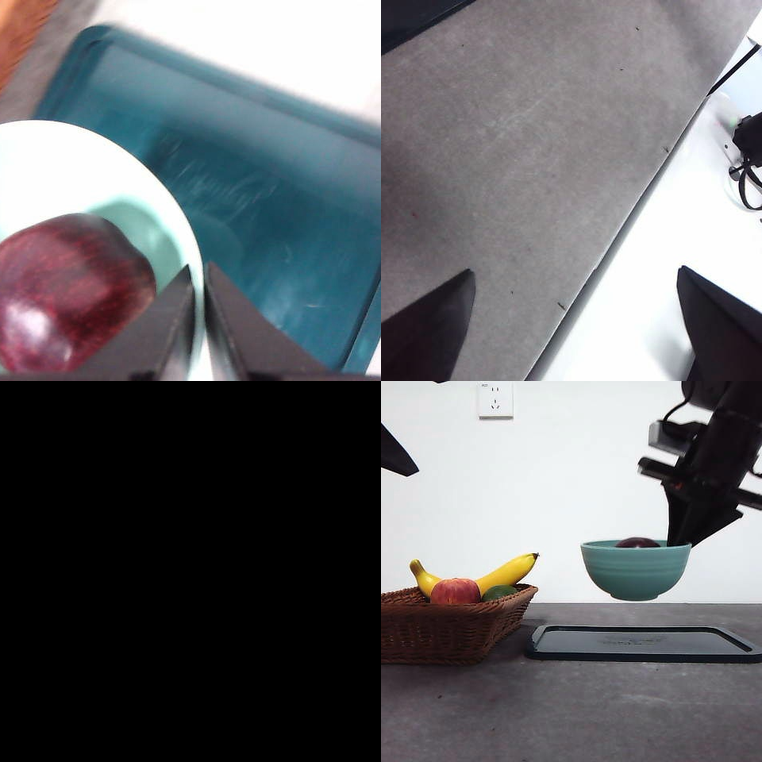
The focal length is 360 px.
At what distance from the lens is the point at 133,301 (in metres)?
0.128

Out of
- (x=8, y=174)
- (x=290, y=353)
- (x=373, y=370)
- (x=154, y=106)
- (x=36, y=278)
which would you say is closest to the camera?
(x=290, y=353)

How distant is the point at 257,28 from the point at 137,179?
176mm

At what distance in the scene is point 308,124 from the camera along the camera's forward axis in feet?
0.755

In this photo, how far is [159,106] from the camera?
251 millimetres

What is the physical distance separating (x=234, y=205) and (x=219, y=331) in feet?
0.475

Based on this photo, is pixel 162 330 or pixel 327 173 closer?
pixel 162 330

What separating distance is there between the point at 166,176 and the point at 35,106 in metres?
0.117

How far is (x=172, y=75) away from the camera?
0.253m

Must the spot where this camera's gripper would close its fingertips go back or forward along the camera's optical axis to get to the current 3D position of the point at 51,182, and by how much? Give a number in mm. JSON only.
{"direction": "forward", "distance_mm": 33}

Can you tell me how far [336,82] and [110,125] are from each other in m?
0.156

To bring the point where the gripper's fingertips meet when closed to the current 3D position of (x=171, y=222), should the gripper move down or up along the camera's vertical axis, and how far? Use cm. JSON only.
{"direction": "up", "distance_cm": 1.9}

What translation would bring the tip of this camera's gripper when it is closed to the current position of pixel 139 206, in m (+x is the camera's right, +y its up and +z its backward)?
(-0.025, 0.023, -0.029)

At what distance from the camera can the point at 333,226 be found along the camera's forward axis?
0.218 meters

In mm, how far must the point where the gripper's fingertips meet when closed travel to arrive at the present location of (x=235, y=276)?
106

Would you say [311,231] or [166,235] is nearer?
[166,235]

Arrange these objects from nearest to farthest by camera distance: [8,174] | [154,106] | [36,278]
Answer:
[36,278]
[8,174]
[154,106]

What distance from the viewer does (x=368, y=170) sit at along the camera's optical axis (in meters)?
0.219

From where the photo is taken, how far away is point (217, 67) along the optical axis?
0.811ft

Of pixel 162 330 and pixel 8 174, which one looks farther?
pixel 8 174

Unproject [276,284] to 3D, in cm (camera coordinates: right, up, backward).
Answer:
(5.3, -5.7, -21.8)

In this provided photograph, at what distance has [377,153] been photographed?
0.721 feet

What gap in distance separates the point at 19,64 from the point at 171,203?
0.753 feet

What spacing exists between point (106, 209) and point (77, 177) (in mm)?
19

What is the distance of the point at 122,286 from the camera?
0.127m

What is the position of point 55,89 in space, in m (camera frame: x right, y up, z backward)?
(-0.099, 0.074, -0.265)

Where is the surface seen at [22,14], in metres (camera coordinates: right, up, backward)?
(-0.114, 0.119, -0.246)
